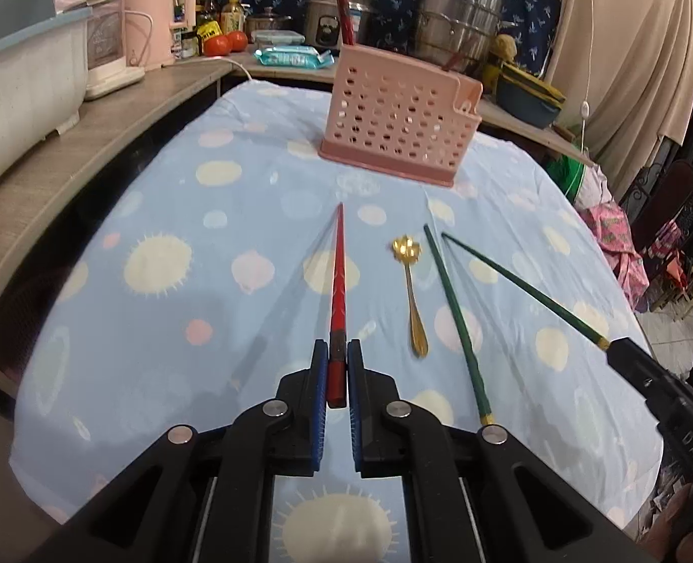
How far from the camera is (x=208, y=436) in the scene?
0.217ft

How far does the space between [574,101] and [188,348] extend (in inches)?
60.00

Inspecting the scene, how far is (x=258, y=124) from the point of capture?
0.397 m

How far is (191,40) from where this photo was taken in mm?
628

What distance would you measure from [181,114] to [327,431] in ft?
1.730

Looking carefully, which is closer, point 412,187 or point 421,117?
point 421,117

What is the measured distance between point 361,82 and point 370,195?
0.132 m

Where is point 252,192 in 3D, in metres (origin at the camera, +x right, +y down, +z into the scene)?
(-0.097, -0.092, 0.300)

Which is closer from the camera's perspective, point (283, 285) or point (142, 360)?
point (142, 360)

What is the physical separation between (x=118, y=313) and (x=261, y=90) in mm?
518

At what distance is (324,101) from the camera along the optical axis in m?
0.511

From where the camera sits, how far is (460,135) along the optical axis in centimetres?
33.7

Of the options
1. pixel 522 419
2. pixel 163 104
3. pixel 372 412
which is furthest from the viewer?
pixel 163 104

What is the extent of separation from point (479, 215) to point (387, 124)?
0.516ft

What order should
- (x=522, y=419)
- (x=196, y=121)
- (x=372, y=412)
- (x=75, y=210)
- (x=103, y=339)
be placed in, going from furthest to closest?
(x=196, y=121)
(x=75, y=210)
(x=522, y=419)
(x=103, y=339)
(x=372, y=412)

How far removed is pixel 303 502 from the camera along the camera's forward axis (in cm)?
14.4

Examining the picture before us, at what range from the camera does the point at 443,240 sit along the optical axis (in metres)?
0.311

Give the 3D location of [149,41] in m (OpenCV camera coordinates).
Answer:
(-0.428, -0.518, 0.417)

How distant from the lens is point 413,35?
737 millimetres

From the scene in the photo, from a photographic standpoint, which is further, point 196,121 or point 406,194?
point 196,121

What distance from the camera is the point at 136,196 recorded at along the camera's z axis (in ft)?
0.875

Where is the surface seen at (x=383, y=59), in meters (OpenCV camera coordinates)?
(0.041, -0.237, 0.270)

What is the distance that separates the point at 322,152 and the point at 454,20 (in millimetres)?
719
